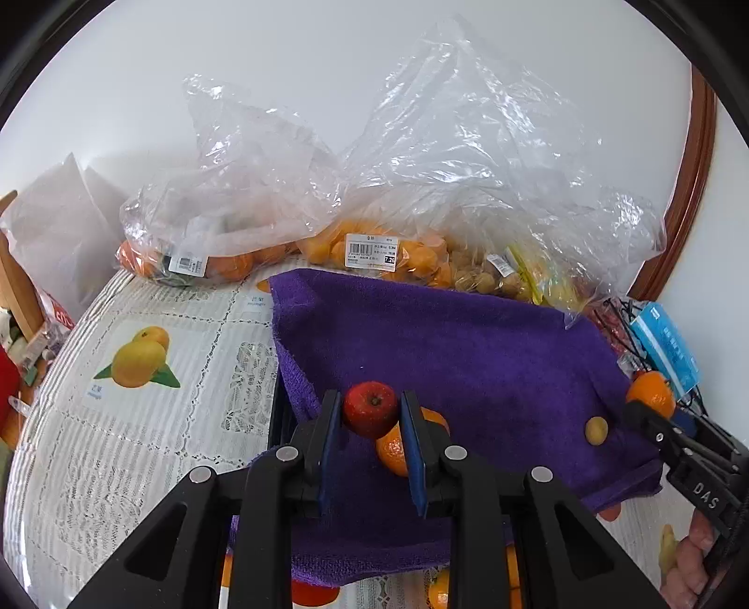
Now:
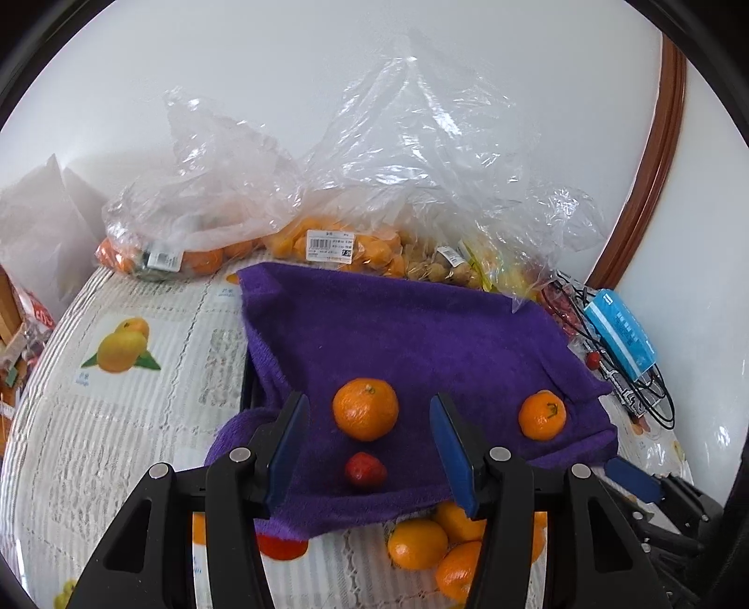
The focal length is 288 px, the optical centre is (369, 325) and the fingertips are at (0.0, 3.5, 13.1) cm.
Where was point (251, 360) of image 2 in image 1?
[282, 379]
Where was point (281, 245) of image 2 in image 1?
[317, 250]
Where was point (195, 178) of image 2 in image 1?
[217, 171]
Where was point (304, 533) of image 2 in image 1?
[335, 579]
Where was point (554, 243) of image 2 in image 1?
[620, 256]
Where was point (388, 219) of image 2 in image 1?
[434, 223]
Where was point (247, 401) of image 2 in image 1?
[276, 428]
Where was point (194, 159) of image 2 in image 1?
[218, 153]
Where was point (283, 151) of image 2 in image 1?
[320, 143]
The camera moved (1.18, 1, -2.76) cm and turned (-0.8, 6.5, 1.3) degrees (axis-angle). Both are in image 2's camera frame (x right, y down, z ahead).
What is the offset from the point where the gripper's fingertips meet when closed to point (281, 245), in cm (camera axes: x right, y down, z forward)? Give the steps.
Same point in image 1: (317, 250)
Lens distortion: small
With the camera's turn undone = (317, 250) rotated by (0.8, -6.5, -1.3) degrees = (280, 245)
Disparity in x = 280 - 281 = -1 px, too small to triangulate
Depth: about 31.9 cm
Right of the camera: about -10.5 cm
Down from the camera: about -9.4 cm
From the fingertips = (right, down, depth) - fingertips = (-10.5, -9.4, 31.9) - (0.0, 3.5, 13.1) = (-10.5, -12.9, 18.8) cm
Between the fingers? no
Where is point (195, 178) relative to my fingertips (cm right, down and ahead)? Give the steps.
Same point in image 1: (217, 171)
Lens distortion: too large to triangulate
Depth: about 18.3 cm
Right of the camera: about -14.4 cm
Down from the camera: about -12.1 cm
From the fingertips = (right, down, depth) - fingertips = (-14.4, -12.1, 18.3) - (0.0, 3.5, 13.1) = (-14.4, -15.6, 5.2) cm
Between the fingers? no
